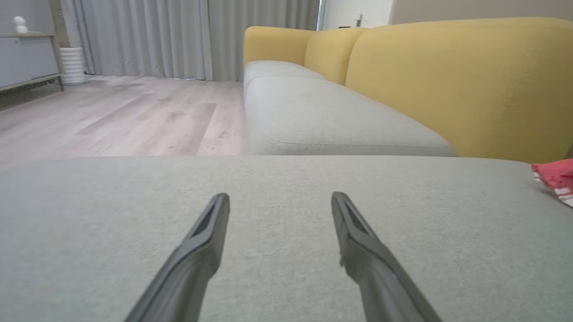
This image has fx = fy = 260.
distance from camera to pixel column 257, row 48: 263.7 cm.
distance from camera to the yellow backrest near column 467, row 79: 74.8 cm.
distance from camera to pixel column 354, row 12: 226.9 cm.
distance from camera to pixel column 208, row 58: 329.5 cm.
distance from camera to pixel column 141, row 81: 302.6 cm.
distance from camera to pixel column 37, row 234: 21.7 cm.
